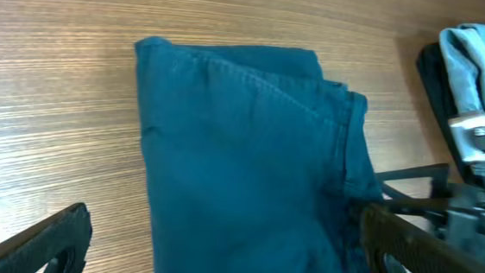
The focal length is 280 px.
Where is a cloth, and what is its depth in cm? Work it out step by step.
Pixel: (260, 177)
Endpoints: (143, 155), (368, 155)
Size in the image = 368 − 143 = 225 px
Physical size ≈ 24.2 cm
Distance from the camera = focal length × physical size / size in the image = 280 × 24.2 / 225 = 30.1 cm
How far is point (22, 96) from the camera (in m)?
0.234
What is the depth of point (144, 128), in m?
0.262
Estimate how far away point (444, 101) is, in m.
0.409
